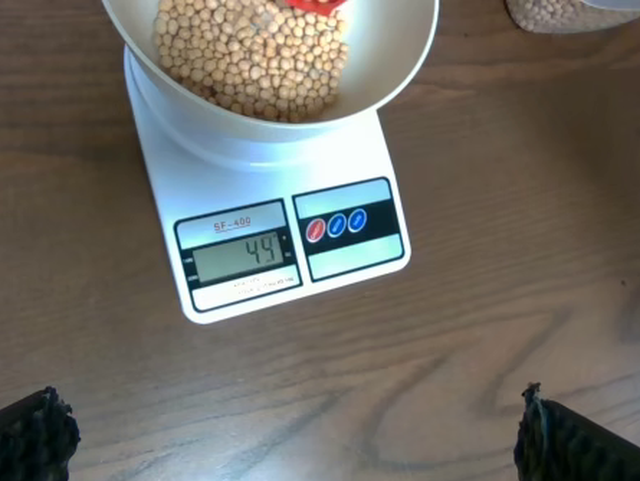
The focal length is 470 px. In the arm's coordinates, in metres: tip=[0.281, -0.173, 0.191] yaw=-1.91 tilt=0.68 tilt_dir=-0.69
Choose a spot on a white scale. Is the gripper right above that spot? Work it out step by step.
White scale: pixel (285, 229)
Spot straight below the gripper: (210, 369)
Error right in the image ≈ 0.040 m
Error up in the image ≈ 0.084 m
Image right, in the arm's axes = (cos(yaw), sin(yaw)) = (cos(-1.91), sin(-1.91)) = (-0.333, -0.943)
Image up, in the arm's axes = (-sin(yaw), cos(yaw)) = (0.943, -0.333)
Move = error right × image right + error up × image up = 0.040 × (-0.333, -0.943) + 0.084 × (0.943, -0.333) = (0.066, -0.066) m
Target = tip + move = (0.281, -0.173) + (0.066, -0.066) = (0.347, -0.239) m
Distance to move = √(0.066² + (-0.066)²) = 0.093 m
Lined up (within 0.02 m)? 0.093 ≥ 0.02, so no
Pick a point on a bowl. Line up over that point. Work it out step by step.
Bowl: pixel (393, 23)
Spot straight below the gripper: (210, 369)
Error right in the image ≈ 0.084 m
Error up in the image ≈ 0.189 m
Image right, in the arm's axes = (cos(yaw), sin(yaw)) = (cos(-1.91), sin(-1.91)) = (-0.333, -0.943)
Image up, in the arm's axes = (-sin(yaw), cos(yaw)) = (0.943, -0.333)
Move = error right × image right + error up × image up = 0.084 × (-0.333, -0.943) + 0.189 × (0.943, -0.333) = (0.150, -0.142) m
Target = tip + move = (0.281, -0.173) + (0.150, -0.142) = (0.431, -0.315) m
Distance to move = √(0.150² + (-0.142)²) = 0.207 m
Lined up already (within 0.02 m)? 0.207 ≥ 0.02, so no
